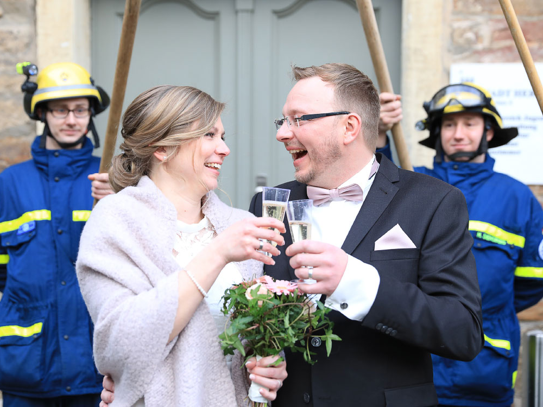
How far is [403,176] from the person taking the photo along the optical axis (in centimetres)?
242

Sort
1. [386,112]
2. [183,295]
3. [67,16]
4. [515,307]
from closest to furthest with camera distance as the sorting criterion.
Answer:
[183,295] → [386,112] → [515,307] → [67,16]

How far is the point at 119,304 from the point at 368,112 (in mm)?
1206

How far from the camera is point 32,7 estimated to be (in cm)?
472

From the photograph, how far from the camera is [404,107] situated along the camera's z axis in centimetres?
462

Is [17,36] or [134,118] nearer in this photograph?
[134,118]

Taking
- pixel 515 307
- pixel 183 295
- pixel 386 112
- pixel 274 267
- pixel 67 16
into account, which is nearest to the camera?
pixel 183 295

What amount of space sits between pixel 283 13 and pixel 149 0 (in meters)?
1.04

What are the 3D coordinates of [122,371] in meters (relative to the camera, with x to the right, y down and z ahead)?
(-0.47, 0.54, 2.03)

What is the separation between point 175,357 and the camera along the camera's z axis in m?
2.06

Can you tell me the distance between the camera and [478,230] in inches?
140

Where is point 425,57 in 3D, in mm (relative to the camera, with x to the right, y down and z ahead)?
(1089, -1031, 4565)

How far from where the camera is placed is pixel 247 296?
1906 millimetres

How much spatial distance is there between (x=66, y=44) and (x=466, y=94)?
9.28 feet

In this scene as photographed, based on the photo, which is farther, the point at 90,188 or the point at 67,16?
the point at 67,16

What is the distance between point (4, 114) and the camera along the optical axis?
4.74 metres

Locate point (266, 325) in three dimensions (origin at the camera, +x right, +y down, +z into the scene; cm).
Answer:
(-2, 36, 191)

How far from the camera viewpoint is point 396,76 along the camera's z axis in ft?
15.8

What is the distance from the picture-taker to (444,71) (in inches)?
180

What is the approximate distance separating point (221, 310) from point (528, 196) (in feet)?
7.74

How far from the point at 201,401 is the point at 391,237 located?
83 cm

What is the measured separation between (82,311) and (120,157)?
1.46 meters

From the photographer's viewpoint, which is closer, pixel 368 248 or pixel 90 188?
pixel 368 248
